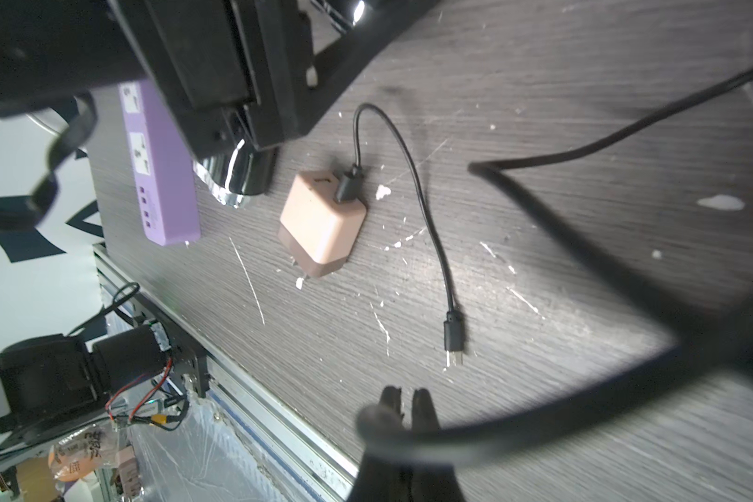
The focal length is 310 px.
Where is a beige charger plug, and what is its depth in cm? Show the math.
Position in the image: (325, 211)
Endpoints: (285, 204), (358, 232)
Apparent size = √((358 − 285)² + (232 − 204)²) = 78 px
Real size ≈ 4.5 cm
Distance = focal length × real size ÷ apparent size = 310 × 4.5 ÷ 78 = 17.9 cm
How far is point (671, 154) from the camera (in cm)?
10.2
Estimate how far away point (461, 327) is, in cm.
15.9
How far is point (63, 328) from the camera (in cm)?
55.5
